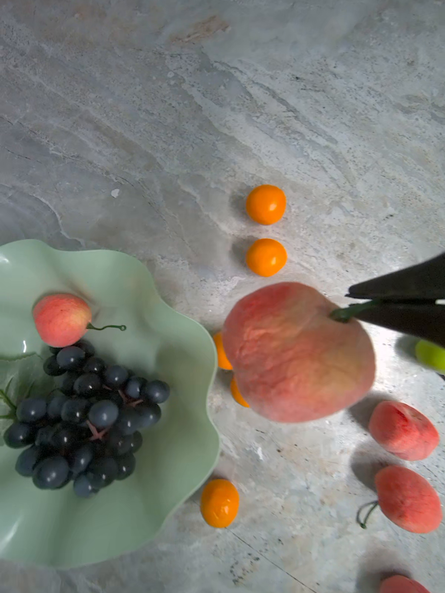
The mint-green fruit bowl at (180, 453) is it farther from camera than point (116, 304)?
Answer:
no
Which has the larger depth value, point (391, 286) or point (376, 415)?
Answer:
point (376, 415)
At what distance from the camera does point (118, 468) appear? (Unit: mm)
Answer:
167 millimetres
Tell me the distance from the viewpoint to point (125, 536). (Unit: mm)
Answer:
170 millimetres
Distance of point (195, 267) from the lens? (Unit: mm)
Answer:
233 millimetres
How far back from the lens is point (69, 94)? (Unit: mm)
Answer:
246 millimetres
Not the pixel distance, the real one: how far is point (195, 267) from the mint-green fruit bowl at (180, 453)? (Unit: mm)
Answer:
152 millimetres
